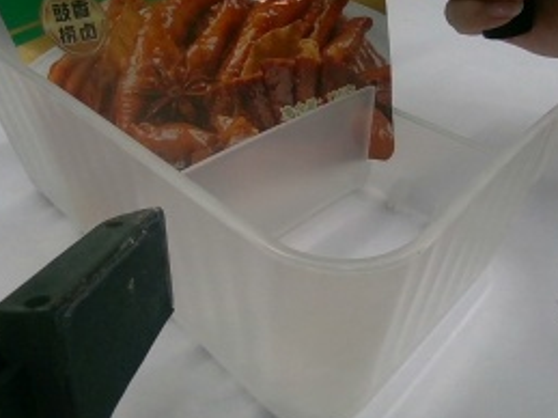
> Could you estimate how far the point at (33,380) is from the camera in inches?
2.6 inches
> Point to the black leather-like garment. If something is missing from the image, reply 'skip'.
skip
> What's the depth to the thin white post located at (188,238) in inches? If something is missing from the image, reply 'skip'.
skip
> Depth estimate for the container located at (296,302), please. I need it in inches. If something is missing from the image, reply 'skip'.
4.2 inches
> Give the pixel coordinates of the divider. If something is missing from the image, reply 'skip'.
(285,162)
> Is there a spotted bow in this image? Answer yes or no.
no
